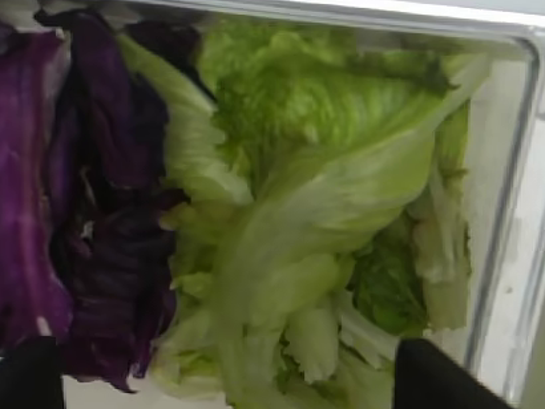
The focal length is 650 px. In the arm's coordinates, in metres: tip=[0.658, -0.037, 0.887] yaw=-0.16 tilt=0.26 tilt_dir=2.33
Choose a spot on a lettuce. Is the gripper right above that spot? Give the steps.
Lettuce: at (313, 223)
Where the gripper would land: (274, 281)
Error right in the picture ≈ 0.010 m
Error up in the picture ≈ 0.018 m
Picture right, in the arm's axes = (cos(yaw), sin(yaw)) = (cos(-0.16), sin(-0.16)) = (0.987, -0.159)
Picture up, in the arm's axes = (-sin(yaw), cos(yaw)) = (0.159, 0.987)
Move = error right × picture right + error up × picture up = 0.010 × (0.987, -0.159) + 0.018 × (0.159, 0.987) = (0.013, 0.016) m
New position = tip + move = (0.658, -0.037) + (0.013, 0.016) = (0.671, -0.021) m
Length of the move = √(0.013² + 0.016²) = 0.021 m
Lined up (within 0.02 m)? 0.021 ≥ 0.02, so no
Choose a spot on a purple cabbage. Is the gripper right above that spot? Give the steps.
Purple cabbage: at (15, 195)
Where the gripper would land: (274, 281)
Error right in the picture ≈ -0.079 m
Error up in the picture ≈ 0.020 m
Picture right, in the arm's axes = (cos(yaw), sin(yaw)) = (cos(-0.16), sin(-0.16)) = (0.987, -0.159)
Picture up, in the arm's axes = (-sin(yaw), cos(yaw)) = (0.159, 0.987)
Move = error right × picture right + error up × picture up = -0.079 × (0.987, -0.159) + 0.020 × (0.159, 0.987) = (-0.075, 0.032) m
New position = tip + move = (0.658, -0.037) + (-0.075, 0.032) = (0.583, -0.005) m
Length of the move = √((-0.075)² + 0.032²) = 0.082 m
Lined up (within 0.02 m)? 0.082 ≥ 0.02, so no
